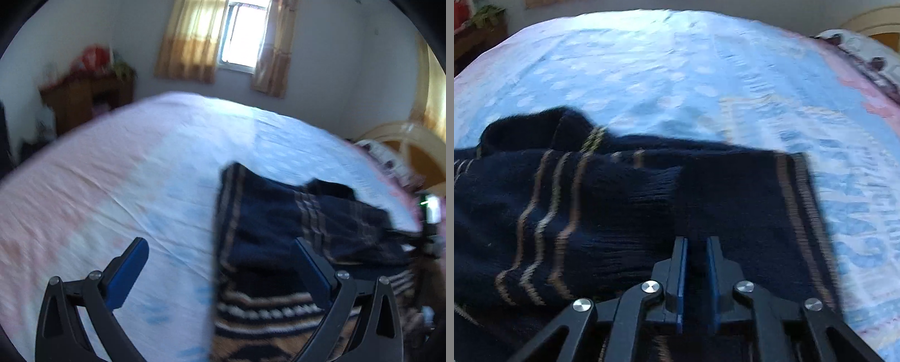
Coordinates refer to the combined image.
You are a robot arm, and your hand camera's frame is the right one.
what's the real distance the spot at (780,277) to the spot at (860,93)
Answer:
around 19.3 in
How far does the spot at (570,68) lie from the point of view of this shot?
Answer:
around 12.5 in
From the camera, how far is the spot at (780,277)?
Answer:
around 4.5 in
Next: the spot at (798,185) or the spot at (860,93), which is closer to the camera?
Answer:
the spot at (798,185)
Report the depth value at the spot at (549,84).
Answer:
around 11.1 in
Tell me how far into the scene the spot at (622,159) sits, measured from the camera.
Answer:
around 6.1 in
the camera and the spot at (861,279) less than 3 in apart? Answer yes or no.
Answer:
no
